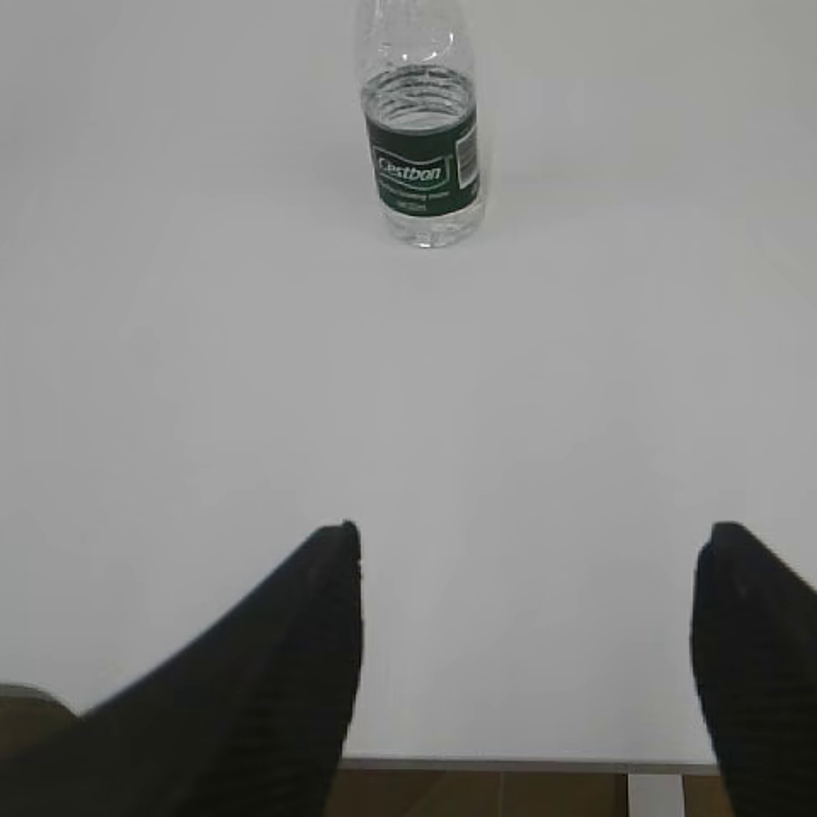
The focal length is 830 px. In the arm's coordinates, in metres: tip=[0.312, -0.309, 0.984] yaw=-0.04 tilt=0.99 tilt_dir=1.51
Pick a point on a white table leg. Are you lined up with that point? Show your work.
White table leg: pixel (654, 792)
Going straight down, the gripper lands at: (490, 776)
Offset right in the picture ~ 0.062 m
Offset up in the picture ~ -0.006 m
Picture right, in the arm's axes = (cos(yaw), sin(yaw)) = (cos(-0.04), sin(-0.04)) = (0.999, -0.040)
Picture up, in the arm's axes = (-sin(yaw), cos(yaw)) = (0.040, 0.999)
Move = offset right * picture right + offset up * picture up = 0.062 * (0.999, -0.040) + (-0.006) * (0.040, 0.999) = (0.062, -0.008) m
Target = tip + move = (0.312, -0.309) + (0.062, -0.008) = (0.374, -0.317) m
Length of the move = sqrt(0.062**2 + (-0.008)**2) = 0.063 m
Lined up (within 0.02 m)? 0.063 >= 0.02, so no
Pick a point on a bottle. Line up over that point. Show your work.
Bottle: pixel (416, 58)
Going straight down, the gripper lands at: (490, 776)
Offset right in the picture ~ -0.040 m
Offset up in the picture ~ 0.304 m
Picture right, in the arm's axes = (cos(yaw), sin(yaw)) = (cos(-0.04), sin(-0.04)) = (0.999, -0.040)
Picture up, in the arm's axes = (-sin(yaw), cos(yaw)) = (0.040, 0.999)
Move = offset right * picture right + offset up * picture up = -0.040 * (0.999, -0.040) + 0.304 * (0.040, 0.999) = (-0.028, 0.305) m
Target = tip + move = (0.312, -0.309) + (-0.028, 0.305) = (0.284, -0.004) m
Length of the move = sqrt((-0.028)**2 + 0.305**2) = 0.306 m
Lined up already (within 0.02 m)? 0.306 >= 0.02, so no
